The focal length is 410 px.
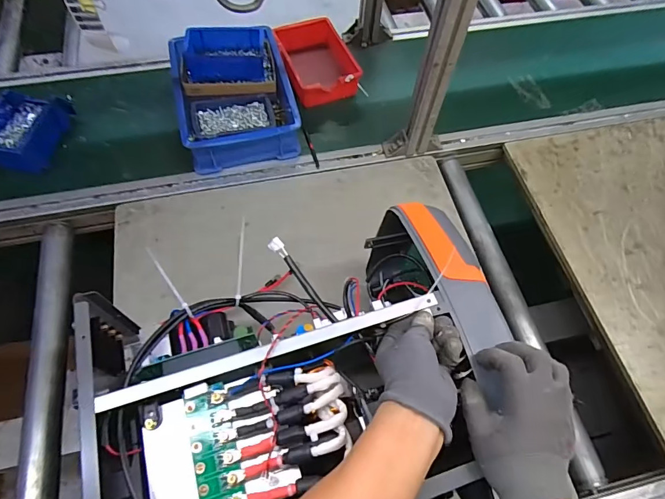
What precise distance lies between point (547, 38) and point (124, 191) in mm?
1036

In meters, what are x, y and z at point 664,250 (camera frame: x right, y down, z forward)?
(0.597, 0.001, 0.743)

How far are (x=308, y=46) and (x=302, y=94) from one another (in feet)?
0.563

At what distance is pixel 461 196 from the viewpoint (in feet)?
2.615

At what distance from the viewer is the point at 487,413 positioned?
37.5 centimetres

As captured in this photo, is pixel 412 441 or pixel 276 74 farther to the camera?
pixel 276 74

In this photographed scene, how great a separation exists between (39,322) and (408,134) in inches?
27.73

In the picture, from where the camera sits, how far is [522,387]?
0.364 m

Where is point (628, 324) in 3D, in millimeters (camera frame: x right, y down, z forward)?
(478, 121, 668)

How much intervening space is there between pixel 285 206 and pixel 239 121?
0.185 m

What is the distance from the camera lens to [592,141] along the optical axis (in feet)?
2.795

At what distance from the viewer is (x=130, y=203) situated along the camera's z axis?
738 millimetres

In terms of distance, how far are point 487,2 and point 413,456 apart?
1174 mm

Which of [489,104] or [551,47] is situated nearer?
[489,104]

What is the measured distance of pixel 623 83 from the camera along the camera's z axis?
3.164ft

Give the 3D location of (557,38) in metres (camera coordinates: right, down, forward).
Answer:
(0.560, -0.525, 1.029)

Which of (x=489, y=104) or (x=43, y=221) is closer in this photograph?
(x=43, y=221)

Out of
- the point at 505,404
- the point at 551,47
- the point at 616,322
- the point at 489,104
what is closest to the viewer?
the point at 505,404

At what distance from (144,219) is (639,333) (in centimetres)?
84.3

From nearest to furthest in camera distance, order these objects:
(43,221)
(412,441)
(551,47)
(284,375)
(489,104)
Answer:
(412,441) < (284,375) < (43,221) < (489,104) < (551,47)

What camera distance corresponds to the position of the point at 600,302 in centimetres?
68.2

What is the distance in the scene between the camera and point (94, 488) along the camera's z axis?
1.182ft

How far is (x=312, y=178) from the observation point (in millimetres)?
785
